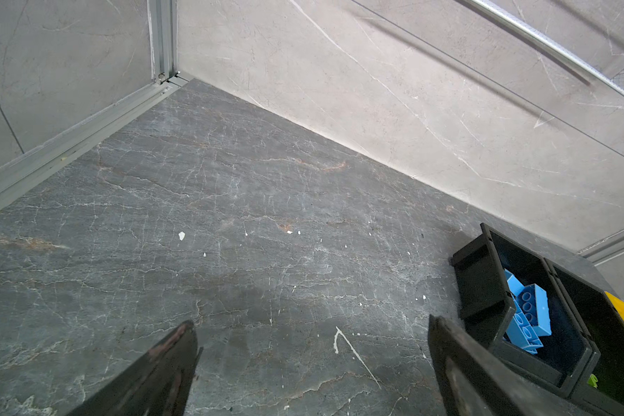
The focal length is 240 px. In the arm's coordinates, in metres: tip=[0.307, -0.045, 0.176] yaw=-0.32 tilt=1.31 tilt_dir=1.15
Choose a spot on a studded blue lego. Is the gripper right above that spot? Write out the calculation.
Studded blue lego: pixel (533, 300)
Where the gripper would land: (243, 414)
Gap right in the image ≈ 0.386 m
Gap up in the image ≈ 0.130 m
Image right, in the arm's axes = (cos(yaw), sin(yaw)) = (cos(-0.32), sin(-0.32)) = (0.949, -0.315)
Image up, in the arm's axes = (-sin(yaw), cos(yaw)) = (0.315, 0.949)
Move = gap right × image right + gap up × image up = 0.386 × (0.949, -0.315) + 0.130 × (0.315, 0.949) = (0.407, 0.002) m
Target = tip + move = (0.307, -0.045) + (0.407, 0.002) = (0.714, -0.043) m
Length of the move = √(0.407² + 0.002²) = 0.407 m
Lined up (within 0.02 m)? 0.407 ≥ 0.02, so no
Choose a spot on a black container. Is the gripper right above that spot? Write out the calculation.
Black container: pixel (490, 253)
Where the gripper would land: (243, 414)
Gap right in the image ≈ 0.305 m
Gap up in the image ≈ 0.171 m
Image right, in the arm's axes = (cos(yaw), sin(yaw)) = (cos(-0.32), sin(-0.32)) = (0.949, -0.315)
Image up, in the arm's axes = (-sin(yaw), cos(yaw)) = (0.315, 0.949)
Move = gap right × image right + gap up × image up = 0.305 × (0.949, -0.315) + 0.171 × (0.315, 0.949) = (0.343, 0.066) m
Target = tip + move = (0.307, -0.045) + (0.343, 0.066) = (0.650, 0.021) m
Length of the move = √(0.343² + 0.066²) = 0.349 m
Lined up (within 0.02 m)? 0.349 ≥ 0.02, so no
